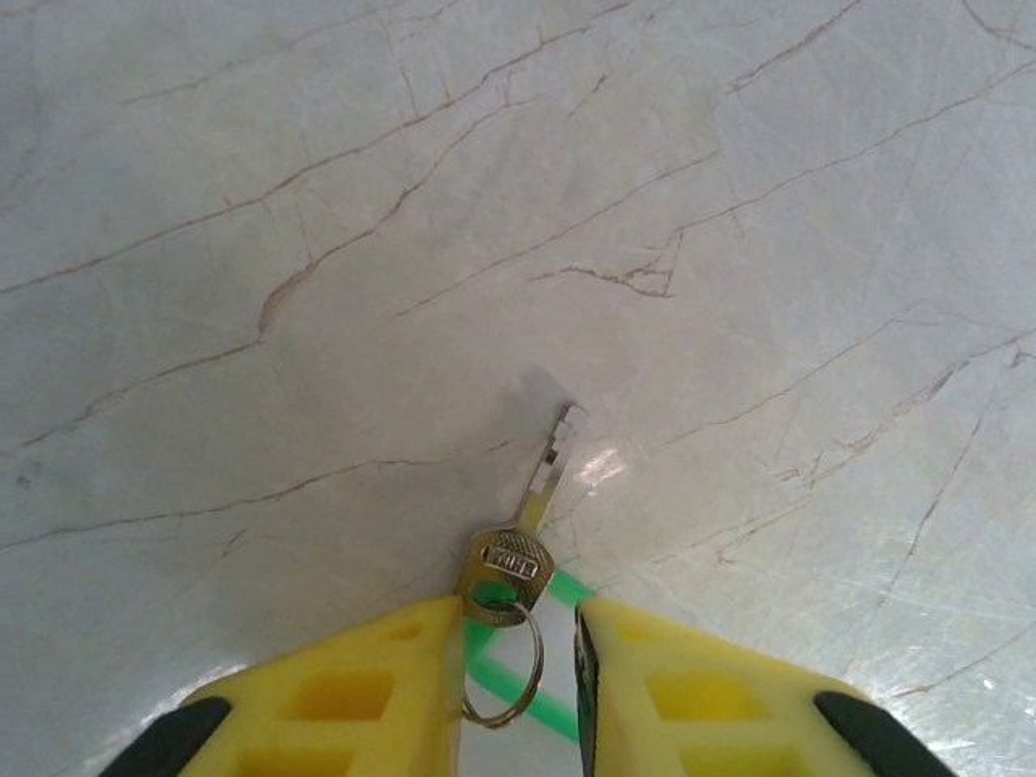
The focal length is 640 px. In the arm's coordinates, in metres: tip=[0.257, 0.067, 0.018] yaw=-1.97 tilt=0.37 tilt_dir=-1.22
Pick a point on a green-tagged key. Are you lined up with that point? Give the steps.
Green-tagged key: pixel (512, 562)
Where the gripper would land: (512, 613)
Gap right in the image ≈ 0.001 m
Gap up in the image ≈ 0.009 m
Image right, in the arm's axes = (cos(yaw), sin(yaw)) = (cos(-1.97), sin(-1.97)) = (-0.389, -0.921)
Image up, in the arm's axes = (-sin(yaw), cos(yaw)) = (0.921, -0.389)
Move = gap right × image right + gap up × image up = 0.001 × (-0.389, -0.921) + 0.009 × (0.921, -0.389) = (0.008, -0.004) m
Target = tip + move = (0.257, 0.067) + (0.008, -0.004) = (0.265, 0.063) m
Length of the move = √(0.008² + (-0.004)²) = 0.009 m
Lined up (within 0.02 m)? 0.009 < 0.02, so yes
